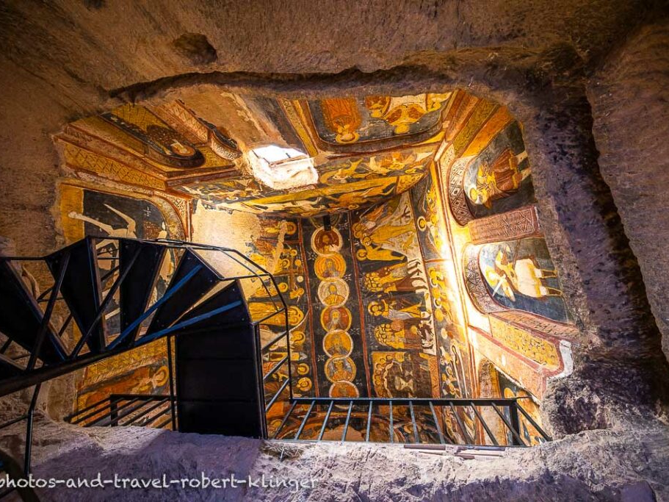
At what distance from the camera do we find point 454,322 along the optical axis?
446 centimetres

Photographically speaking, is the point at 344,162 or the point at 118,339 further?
the point at 344,162

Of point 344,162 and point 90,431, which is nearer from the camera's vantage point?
point 90,431

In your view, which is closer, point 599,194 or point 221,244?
point 599,194

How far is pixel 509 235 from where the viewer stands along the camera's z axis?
2490 mm

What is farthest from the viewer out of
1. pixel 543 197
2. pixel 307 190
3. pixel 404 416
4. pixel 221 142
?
pixel 404 416

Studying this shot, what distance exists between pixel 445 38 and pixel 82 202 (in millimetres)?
4255

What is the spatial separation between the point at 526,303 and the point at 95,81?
3.97 meters

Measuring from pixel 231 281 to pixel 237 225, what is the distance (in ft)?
12.2

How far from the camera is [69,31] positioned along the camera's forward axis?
1.14 metres

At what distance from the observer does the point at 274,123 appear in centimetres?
268

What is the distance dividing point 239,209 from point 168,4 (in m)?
4.70

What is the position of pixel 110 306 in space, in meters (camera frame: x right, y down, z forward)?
(-3.14, 0.77, 3.51)

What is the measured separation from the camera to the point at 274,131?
9.17 feet

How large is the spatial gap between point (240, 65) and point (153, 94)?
0.62 meters

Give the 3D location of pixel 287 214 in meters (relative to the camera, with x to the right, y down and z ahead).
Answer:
(-1.14, -0.88, 6.07)

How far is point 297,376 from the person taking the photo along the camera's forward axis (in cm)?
641

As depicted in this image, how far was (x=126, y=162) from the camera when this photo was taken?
3221mm

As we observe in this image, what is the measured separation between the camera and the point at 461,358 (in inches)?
171

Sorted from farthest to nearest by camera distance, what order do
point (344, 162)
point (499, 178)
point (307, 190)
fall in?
point (307, 190) > point (344, 162) > point (499, 178)

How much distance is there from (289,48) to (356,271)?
17.5 ft

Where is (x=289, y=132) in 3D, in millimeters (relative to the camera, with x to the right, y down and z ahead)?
(-513, -1366, 2874)

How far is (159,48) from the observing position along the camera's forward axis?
1184mm
